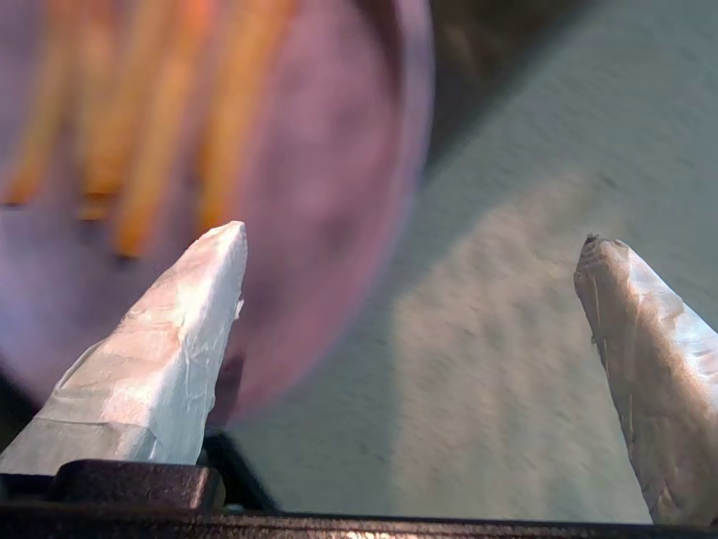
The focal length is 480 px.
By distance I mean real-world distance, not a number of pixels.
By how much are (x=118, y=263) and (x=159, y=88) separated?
72 millimetres

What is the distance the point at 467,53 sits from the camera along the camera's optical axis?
152 millimetres

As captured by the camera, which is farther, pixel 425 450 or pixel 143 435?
pixel 425 450

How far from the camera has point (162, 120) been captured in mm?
179

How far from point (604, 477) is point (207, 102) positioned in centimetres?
21.5

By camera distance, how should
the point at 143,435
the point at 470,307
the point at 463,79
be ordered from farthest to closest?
the point at 470,307 > the point at 463,79 > the point at 143,435

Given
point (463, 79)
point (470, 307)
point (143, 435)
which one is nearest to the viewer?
point (143, 435)

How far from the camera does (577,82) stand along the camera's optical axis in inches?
6.96

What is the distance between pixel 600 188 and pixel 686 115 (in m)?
0.037

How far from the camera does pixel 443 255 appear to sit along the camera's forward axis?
0.204m

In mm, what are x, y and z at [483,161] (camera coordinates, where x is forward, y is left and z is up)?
(193, -51, 44)

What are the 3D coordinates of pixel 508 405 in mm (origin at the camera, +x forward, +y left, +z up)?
(202, -64, -58)

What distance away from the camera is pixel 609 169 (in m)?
0.177

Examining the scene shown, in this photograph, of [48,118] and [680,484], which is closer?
[680,484]

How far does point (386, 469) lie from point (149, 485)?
0.183 m

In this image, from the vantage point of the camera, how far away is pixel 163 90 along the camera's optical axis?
0.177 m

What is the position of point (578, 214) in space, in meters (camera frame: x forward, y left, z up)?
(0.183, -0.085, 0.021)

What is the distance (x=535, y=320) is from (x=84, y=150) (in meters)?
0.195

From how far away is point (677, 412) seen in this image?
0.077 m

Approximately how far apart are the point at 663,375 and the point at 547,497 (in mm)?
146

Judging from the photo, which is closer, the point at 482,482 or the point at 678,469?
the point at 678,469

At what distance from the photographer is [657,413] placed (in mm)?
83

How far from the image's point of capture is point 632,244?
178 millimetres
